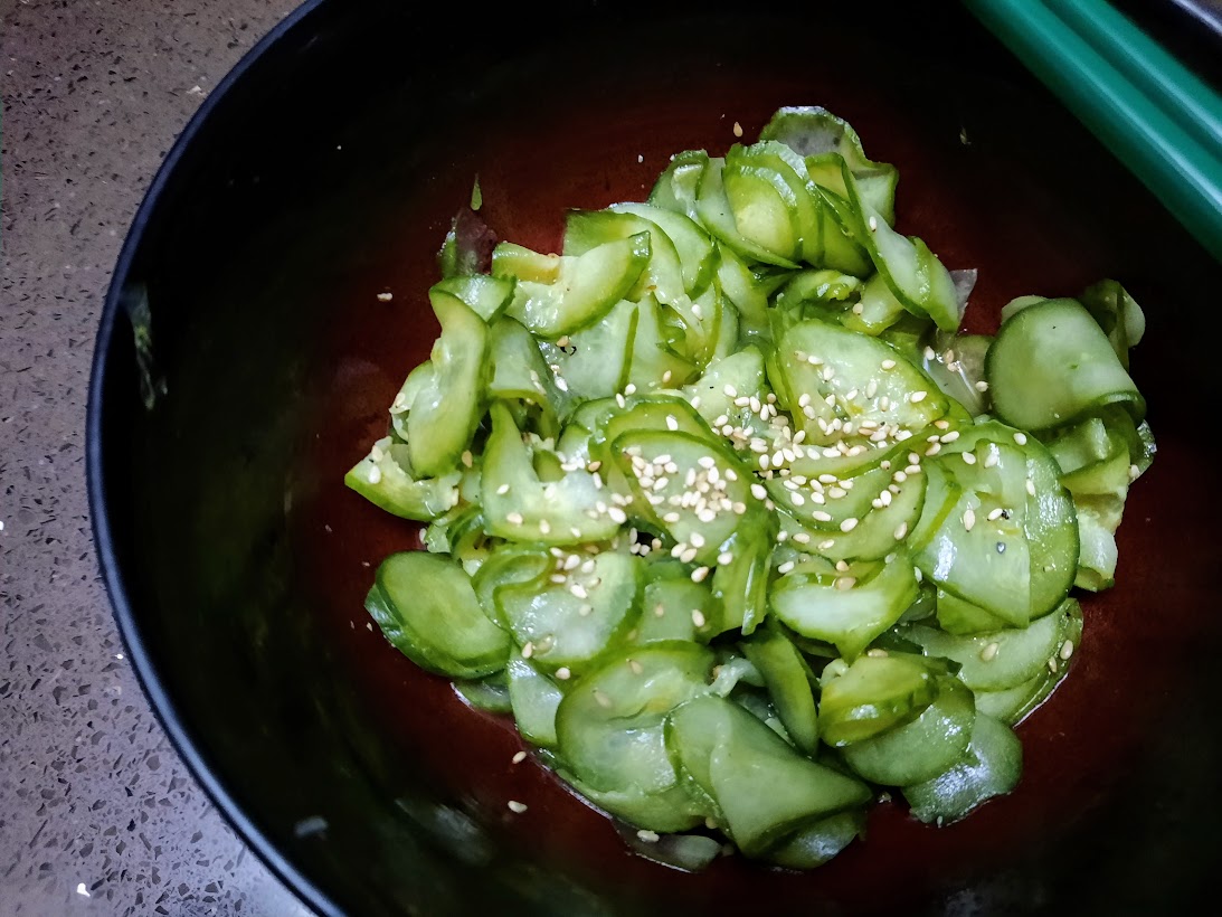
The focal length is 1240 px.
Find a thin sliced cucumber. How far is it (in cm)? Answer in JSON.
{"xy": [1060, 365], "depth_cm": 25.5}
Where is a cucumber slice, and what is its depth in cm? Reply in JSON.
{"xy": [756, 774], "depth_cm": 22.6}
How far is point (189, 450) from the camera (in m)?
0.229
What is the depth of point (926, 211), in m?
0.284
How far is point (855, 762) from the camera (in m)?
0.238
